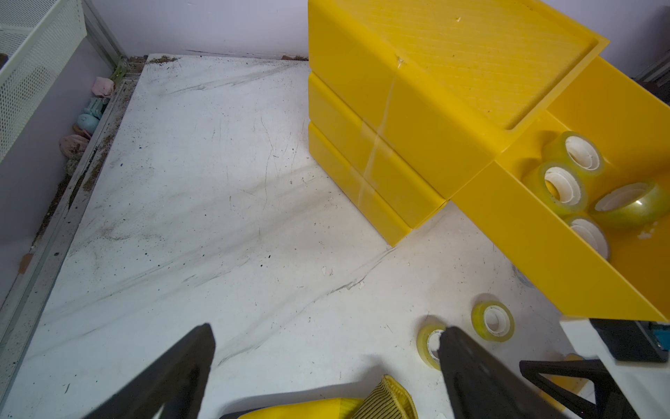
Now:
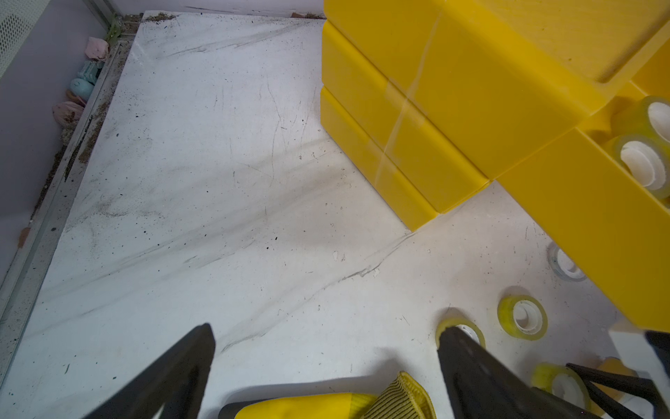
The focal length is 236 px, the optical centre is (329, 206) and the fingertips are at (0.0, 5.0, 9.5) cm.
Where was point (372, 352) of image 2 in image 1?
[359, 359]
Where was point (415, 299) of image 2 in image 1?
[397, 309]
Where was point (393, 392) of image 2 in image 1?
[377, 393]
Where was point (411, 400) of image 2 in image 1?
[394, 400]
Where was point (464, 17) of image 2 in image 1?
[412, 80]
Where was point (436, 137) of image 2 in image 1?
[403, 166]
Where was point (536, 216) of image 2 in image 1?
[484, 229]
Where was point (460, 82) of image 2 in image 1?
[415, 125]
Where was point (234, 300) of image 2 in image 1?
[230, 315]
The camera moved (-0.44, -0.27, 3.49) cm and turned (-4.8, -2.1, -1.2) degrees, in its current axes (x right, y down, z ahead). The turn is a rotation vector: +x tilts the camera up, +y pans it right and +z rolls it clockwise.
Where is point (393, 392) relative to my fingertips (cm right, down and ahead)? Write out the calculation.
In image 1: (377, 393)
Lens distortion: small
With the camera's turn undone = (377, 393) rotated by (4.8, 2.1, 1.2) degrees = (379, 365)
Disparity in y = 365 - 392 = -27 px
Pixels from centre = 365 - 206 = 159 px
Depth = (focal length * move down - pixels from centre * move ahead) / disparity = (236 * (-0.27) - 159 * 3.49) / (-27) = (-63.72 - 554.91) / (-27) = -618.63 / (-27) = 22.9 cm
Right of the camera: about 6.2 cm
Down from the camera: about 16.9 cm
Offset = (right, down, depth) - fingertips = (6.2, 16.9, 22.9) - (0.0, 5.0, 9.5) = (6.2, 11.9, 13.4) cm
Between the fingers? no
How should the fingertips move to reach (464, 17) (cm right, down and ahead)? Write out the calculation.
In image 1: (412, 80)
Lens distortion: small
With the camera's turn undone = (412, 80) rotated by (4.8, 2.1, 1.2) degrees = (429, 53)
Disparity in y = 53 - 17 = 36 px
Pixels from centre = 53 - 206 = -153 px
Depth = (focal length * move down - pixels from centre * move ahead) / disparity = (236 * (-0.27) - (-153) * 3.49) / 36 = (-63.72 - (-533.97)) / 36 = 470.25 / 36 = 13.1 cm
Right of the camera: about 7.5 cm
Down from the camera: about -9.9 cm
Offset = (right, down, depth) - fingertips = (7.5, -9.9, 13.1) - (0.0, 5.0, 9.5) = (7.5, -14.9, 3.6) cm
Between the fingers? no
